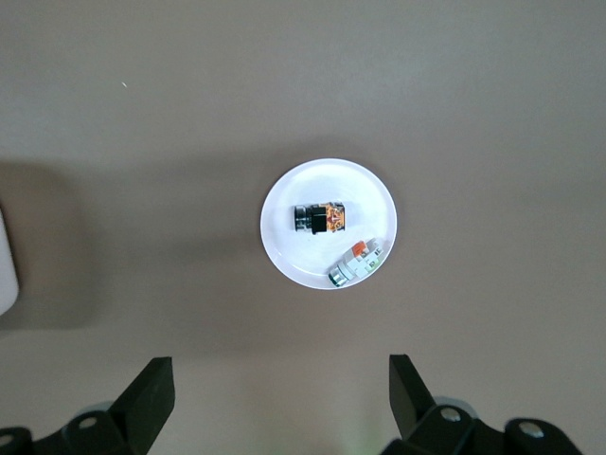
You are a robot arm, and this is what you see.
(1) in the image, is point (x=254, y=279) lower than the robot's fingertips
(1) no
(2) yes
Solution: 1
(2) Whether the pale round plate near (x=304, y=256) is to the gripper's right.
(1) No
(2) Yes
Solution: 2
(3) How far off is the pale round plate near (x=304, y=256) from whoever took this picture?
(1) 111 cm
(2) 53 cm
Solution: 2
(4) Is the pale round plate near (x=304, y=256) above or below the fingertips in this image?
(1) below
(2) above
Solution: 2
